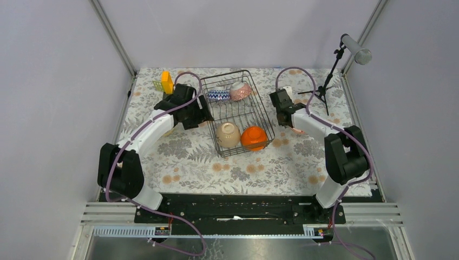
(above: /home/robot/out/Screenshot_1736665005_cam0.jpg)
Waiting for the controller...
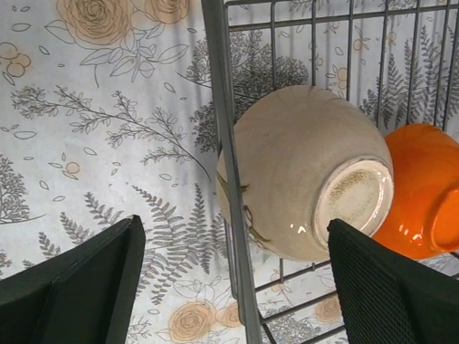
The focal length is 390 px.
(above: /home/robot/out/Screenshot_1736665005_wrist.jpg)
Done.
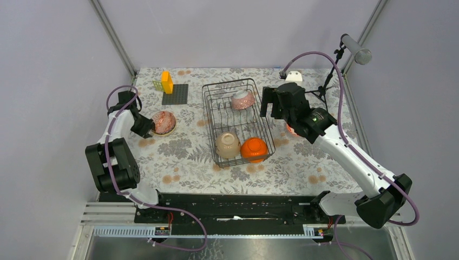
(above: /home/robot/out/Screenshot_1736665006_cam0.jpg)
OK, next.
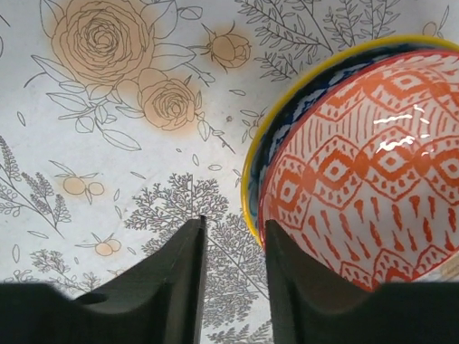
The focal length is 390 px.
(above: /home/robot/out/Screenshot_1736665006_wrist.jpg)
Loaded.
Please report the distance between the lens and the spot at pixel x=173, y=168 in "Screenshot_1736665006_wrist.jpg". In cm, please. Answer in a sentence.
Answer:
The z-distance from the camera to the spot at pixel x=173, y=168 in "Screenshot_1736665006_wrist.jpg" is 21.3 cm.
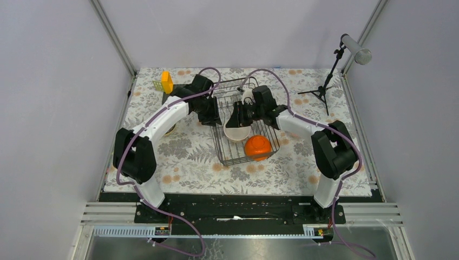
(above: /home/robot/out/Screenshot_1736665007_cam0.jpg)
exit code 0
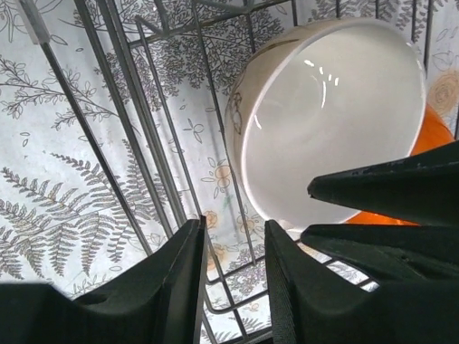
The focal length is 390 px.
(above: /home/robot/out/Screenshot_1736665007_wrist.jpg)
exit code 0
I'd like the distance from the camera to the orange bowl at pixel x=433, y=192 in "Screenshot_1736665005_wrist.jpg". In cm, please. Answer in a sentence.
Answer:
The depth at the orange bowl at pixel x=433, y=192 in "Screenshot_1736665005_wrist.jpg" is 26.8 cm.
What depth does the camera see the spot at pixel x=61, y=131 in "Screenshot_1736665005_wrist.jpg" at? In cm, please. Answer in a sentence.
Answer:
The spot at pixel x=61, y=131 in "Screenshot_1736665005_wrist.jpg" has a depth from the camera of 22.9 cm.
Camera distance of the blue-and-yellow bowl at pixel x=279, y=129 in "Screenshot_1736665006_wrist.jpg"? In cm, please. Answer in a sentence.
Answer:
The photo places the blue-and-yellow bowl at pixel x=279, y=129 in "Screenshot_1736665006_wrist.jpg" at a depth of 14.1 cm.
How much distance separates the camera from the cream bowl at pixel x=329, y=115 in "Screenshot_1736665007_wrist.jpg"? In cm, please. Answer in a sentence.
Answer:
The range from the camera to the cream bowl at pixel x=329, y=115 in "Screenshot_1736665007_wrist.jpg" is 26.2 cm.
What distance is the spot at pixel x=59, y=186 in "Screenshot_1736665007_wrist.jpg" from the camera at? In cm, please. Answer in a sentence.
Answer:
The spot at pixel x=59, y=186 in "Screenshot_1736665007_wrist.jpg" is at a depth of 25.2 cm.
